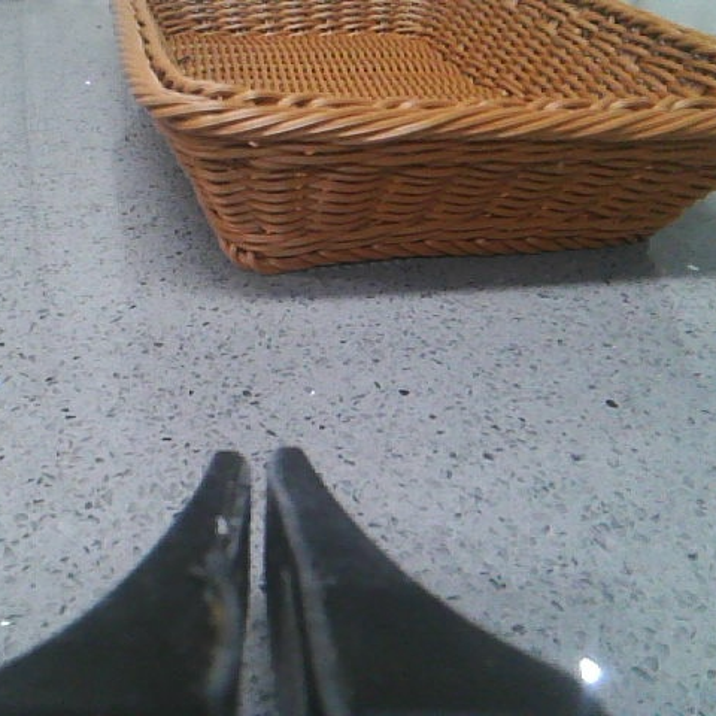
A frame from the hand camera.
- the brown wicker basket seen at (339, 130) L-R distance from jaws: 2.5 centimeters to the right
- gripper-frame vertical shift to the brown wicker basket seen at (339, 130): 5.2 centimeters up
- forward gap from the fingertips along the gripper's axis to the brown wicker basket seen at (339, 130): 10.9 centimeters
